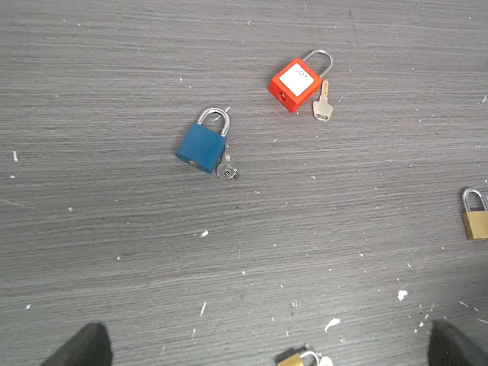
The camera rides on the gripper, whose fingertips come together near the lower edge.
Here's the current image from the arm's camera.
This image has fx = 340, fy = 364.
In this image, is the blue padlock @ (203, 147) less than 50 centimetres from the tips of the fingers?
Yes.
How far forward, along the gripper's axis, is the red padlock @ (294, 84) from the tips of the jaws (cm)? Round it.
29 centimetres from the fingertips.
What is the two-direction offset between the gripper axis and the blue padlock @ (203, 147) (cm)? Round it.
You'd move 6 centimetres left and 5 centimetres down.
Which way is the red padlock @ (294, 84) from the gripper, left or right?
The answer is right.
